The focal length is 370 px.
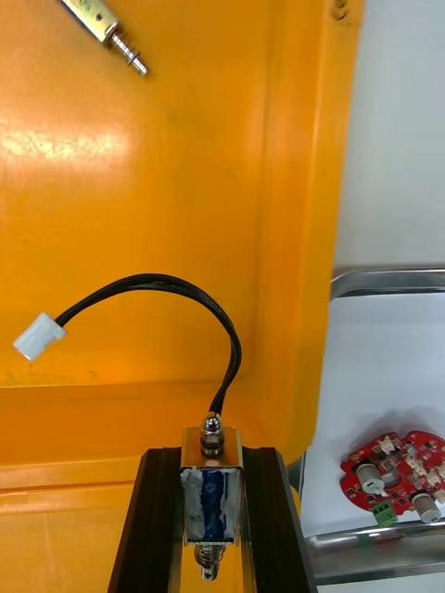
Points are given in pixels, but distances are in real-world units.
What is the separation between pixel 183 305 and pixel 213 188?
0.247 feet

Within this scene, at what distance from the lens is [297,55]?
0.17 m

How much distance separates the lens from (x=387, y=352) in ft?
0.86

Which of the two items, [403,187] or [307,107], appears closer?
[307,107]

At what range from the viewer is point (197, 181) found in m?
0.21

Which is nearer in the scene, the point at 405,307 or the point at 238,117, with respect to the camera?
the point at 238,117

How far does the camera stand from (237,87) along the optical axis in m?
0.20

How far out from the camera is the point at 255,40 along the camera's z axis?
0.20m

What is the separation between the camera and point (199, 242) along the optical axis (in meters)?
0.23

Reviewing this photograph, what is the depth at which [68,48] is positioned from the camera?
0.19 metres

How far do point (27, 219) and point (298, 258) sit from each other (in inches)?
6.08

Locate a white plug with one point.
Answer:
[39, 334]

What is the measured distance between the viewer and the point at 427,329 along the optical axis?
26.3 centimetres

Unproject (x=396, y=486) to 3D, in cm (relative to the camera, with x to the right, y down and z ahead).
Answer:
(14.9, 16.3, 29.4)

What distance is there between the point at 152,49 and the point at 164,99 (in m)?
0.03

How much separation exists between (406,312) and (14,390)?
27.2 cm

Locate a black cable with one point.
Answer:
(189,289)

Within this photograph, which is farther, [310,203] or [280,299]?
[280,299]

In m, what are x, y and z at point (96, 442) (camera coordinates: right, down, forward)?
(-0.064, 0.084, 0.197)
